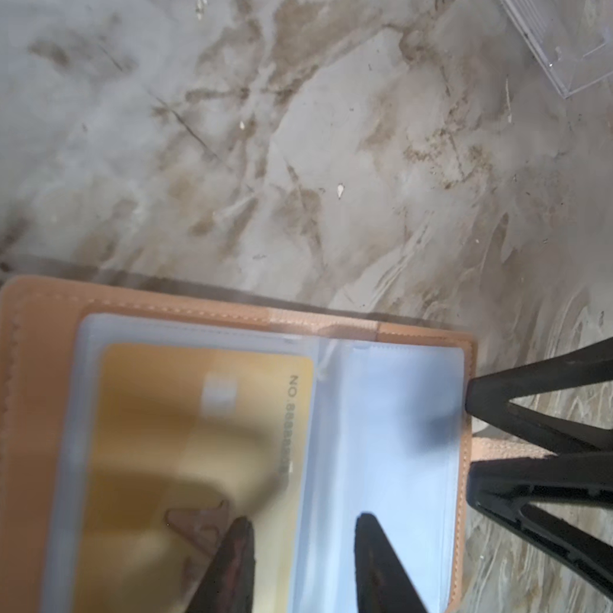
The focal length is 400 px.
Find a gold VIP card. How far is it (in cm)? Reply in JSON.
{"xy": [199, 436], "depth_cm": 10.0}
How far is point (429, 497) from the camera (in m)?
0.150
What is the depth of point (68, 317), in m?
0.085
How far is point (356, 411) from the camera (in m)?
0.129
